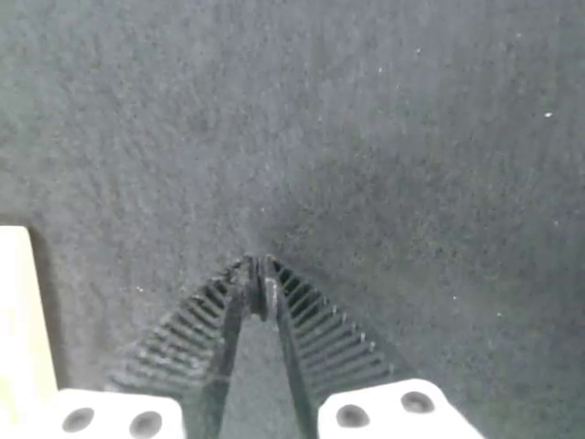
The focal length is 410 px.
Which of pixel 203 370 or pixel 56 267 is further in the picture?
pixel 56 267

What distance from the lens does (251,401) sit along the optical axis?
5.61 inches

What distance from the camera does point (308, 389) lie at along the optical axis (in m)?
0.080

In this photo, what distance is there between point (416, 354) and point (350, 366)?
0.192 feet

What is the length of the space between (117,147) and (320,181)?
0.206 ft

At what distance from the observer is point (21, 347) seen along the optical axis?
13.6 cm

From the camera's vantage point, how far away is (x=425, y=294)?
0.424 ft

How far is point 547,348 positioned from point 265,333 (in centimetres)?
8.9

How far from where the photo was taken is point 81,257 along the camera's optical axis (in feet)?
0.441

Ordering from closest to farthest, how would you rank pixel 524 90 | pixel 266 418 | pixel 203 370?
pixel 203 370 → pixel 524 90 → pixel 266 418

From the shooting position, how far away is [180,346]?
8.8 centimetres

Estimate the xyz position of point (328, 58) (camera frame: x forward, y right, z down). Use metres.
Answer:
(0.118, 0.012, -0.044)

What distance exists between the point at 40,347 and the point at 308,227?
0.097 metres

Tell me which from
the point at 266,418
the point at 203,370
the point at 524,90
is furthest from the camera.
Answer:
the point at 266,418

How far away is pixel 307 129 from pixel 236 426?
104 millimetres

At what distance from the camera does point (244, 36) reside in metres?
0.118

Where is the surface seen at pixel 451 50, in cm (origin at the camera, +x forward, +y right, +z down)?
(11.6, 4.5, -4.5)

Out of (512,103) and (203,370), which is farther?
(512,103)

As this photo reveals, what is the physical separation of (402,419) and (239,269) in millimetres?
59

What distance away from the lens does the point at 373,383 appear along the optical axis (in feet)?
0.264

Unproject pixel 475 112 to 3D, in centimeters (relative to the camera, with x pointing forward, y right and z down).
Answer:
(11.9, 5.4, -2.8)

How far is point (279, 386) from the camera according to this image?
0.459 feet

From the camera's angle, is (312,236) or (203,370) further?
(312,236)
